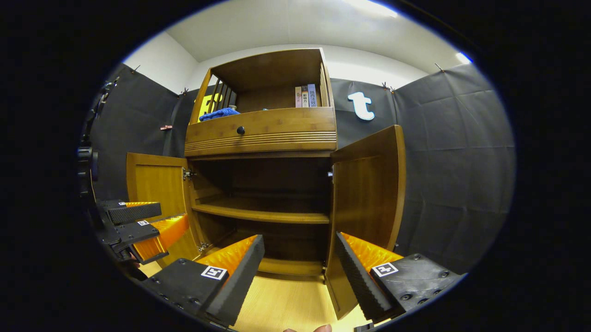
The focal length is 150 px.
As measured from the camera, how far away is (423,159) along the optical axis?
2.352 ft

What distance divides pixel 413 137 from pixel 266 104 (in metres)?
1.062

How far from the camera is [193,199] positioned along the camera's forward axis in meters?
0.498

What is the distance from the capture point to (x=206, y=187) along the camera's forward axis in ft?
1.965

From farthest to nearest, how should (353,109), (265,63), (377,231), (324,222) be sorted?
(353,109) > (265,63) > (324,222) > (377,231)

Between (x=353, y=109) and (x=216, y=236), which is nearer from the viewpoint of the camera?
(x=216, y=236)

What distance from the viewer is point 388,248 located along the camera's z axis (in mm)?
122

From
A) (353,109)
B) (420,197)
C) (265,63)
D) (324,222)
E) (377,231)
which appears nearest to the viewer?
(377,231)

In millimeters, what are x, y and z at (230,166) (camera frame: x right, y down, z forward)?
(-408, -20, 845)

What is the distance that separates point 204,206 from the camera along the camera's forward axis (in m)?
0.530

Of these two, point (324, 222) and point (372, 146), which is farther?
point (324, 222)

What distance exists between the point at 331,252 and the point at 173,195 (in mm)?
580

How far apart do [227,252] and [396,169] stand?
0.181 meters

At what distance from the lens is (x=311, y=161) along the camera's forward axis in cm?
84.3

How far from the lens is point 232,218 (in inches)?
32.75

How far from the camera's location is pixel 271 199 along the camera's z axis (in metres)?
0.746

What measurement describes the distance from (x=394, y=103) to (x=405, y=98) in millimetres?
130

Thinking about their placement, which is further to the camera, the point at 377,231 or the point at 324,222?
the point at 324,222

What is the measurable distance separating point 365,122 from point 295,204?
858 millimetres

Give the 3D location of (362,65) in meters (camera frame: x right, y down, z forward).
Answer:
(0.660, -1.191, 1.013)

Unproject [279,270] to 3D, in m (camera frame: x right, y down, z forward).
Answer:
(-0.072, 0.479, 0.476)

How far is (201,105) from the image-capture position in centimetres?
50.7

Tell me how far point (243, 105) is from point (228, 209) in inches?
28.43
